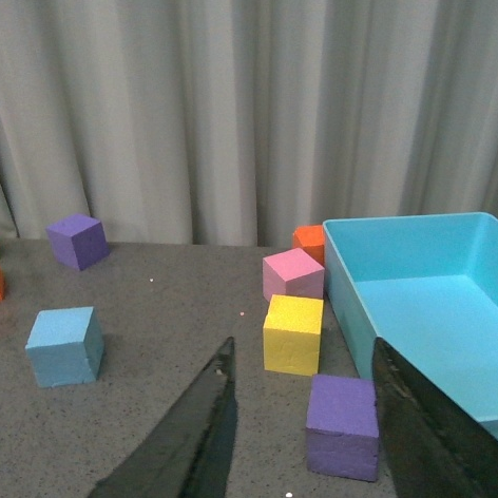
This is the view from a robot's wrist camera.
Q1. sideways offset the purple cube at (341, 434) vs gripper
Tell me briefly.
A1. Close to 2.2 in right.

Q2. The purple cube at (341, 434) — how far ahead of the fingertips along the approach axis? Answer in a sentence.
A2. The purple cube at (341, 434) is 5.5 in ahead.

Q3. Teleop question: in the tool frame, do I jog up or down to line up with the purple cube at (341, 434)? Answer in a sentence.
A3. It's down in the gripper's frame.

